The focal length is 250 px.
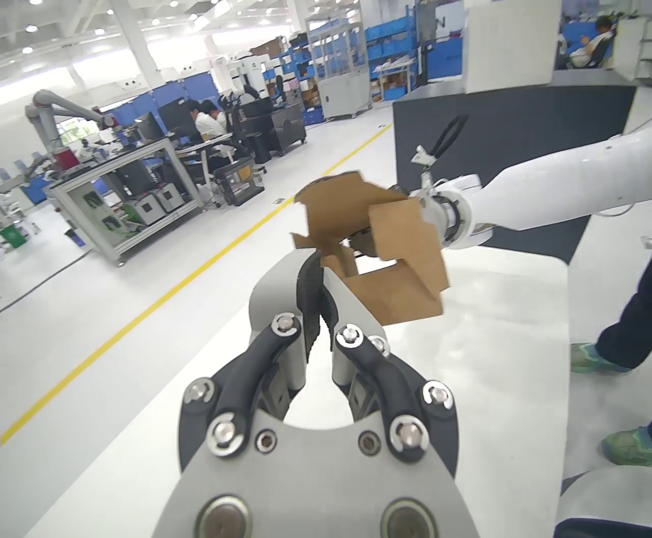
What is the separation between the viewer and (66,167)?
2164 mm

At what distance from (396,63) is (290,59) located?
298.8 cm

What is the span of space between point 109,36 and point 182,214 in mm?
5691

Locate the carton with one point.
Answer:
(402, 244)

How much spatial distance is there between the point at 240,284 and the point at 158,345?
637 millimetres

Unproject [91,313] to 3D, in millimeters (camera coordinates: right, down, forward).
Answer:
(-1908, 350, 1953)

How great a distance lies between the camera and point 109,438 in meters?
1.11

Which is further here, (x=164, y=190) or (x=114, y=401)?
(x=164, y=190)

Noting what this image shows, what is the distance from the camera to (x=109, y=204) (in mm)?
2791

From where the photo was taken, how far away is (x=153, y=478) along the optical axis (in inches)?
13.78

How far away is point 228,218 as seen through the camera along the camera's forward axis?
2.70 m

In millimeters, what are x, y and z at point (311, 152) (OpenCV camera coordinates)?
(-92, -1917, 3893)

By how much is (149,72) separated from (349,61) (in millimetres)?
4352

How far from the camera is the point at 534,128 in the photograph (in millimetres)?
708

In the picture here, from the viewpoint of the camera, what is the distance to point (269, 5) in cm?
574.3

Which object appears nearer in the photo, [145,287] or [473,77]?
[473,77]

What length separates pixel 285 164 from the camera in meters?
3.75

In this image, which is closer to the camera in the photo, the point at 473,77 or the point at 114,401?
the point at 473,77
